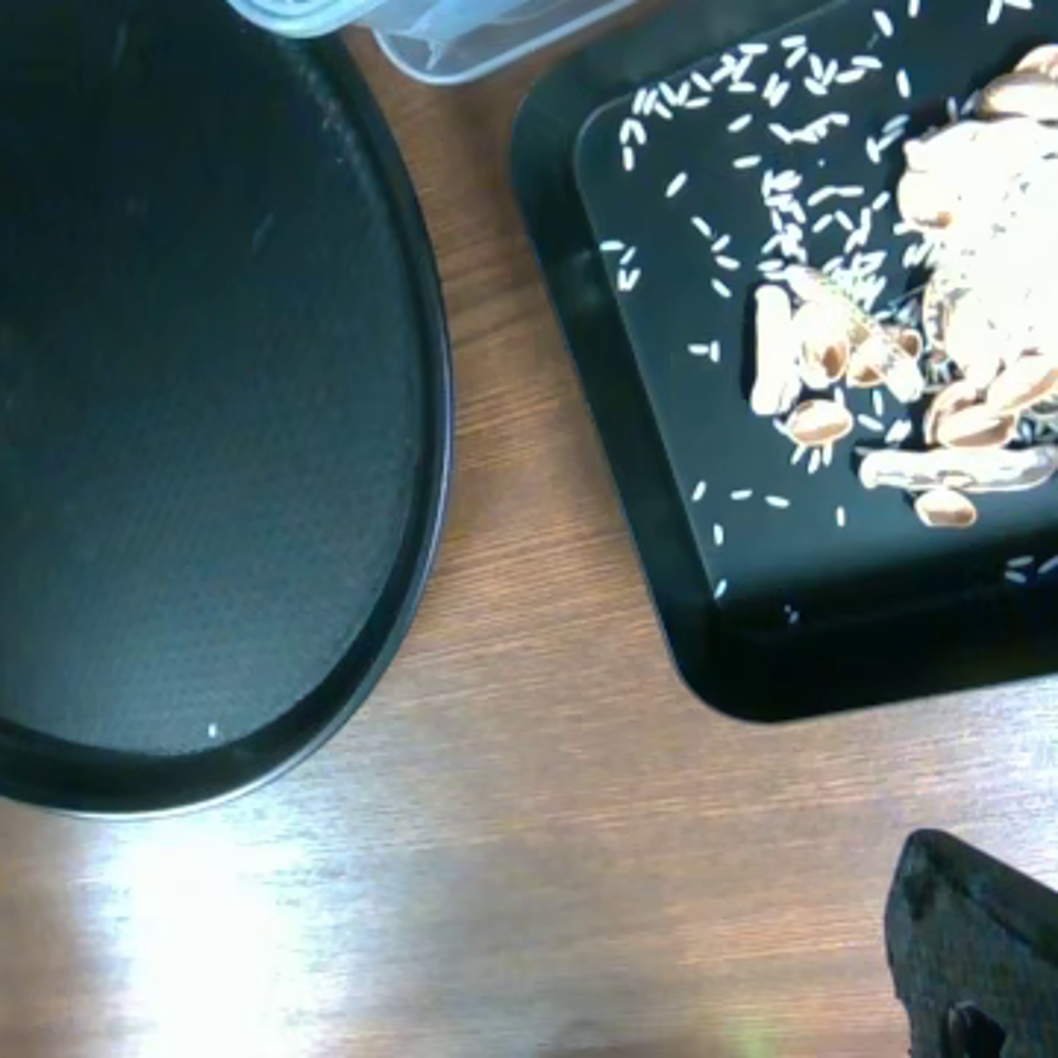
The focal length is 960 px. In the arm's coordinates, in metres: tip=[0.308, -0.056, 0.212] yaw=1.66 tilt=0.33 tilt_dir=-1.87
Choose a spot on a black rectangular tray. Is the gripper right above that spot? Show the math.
Black rectangular tray: at (830, 618)
Where the gripper would land: (649, 443)
Offset right in the picture ≈ 0.057 m
Offset up in the picture ≈ -0.053 m
Picture right, in the arm's axes = (cos(yaw), sin(yaw)) = (cos(1.66), sin(1.66)) = (-0.089, 0.996)
Picture up, in the arm's axes = (-sin(yaw), cos(yaw)) = (-0.996, -0.089)
Move = offset right × picture right + offset up × picture up = 0.057 × (-0.089, 0.996) + (-0.053) × (-0.996, -0.089) = (0.048, 0.061) m
Target = tip + move = (0.308, -0.056) + (0.048, 0.061) = (0.356, 0.005) m
Length of the move = √(0.048² + 0.061²) = 0.078 m
Lined up (within 0.02 m)? 0.078 ≥ 0.02, so no
